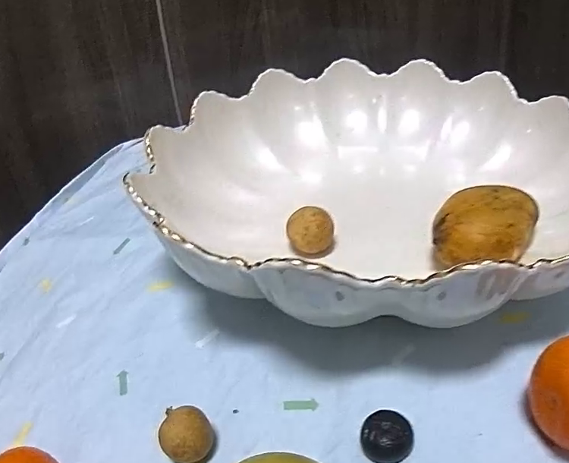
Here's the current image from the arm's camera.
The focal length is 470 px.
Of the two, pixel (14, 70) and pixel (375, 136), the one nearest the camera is pixel (375, 136).
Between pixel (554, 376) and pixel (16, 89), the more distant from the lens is pixel (16, 89).
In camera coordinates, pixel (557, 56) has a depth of 483 millimetres.
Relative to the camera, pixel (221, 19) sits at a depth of 490 millimetres.
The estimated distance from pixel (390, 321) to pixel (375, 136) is 188 millimetres.
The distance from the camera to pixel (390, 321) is 216 millimetres.
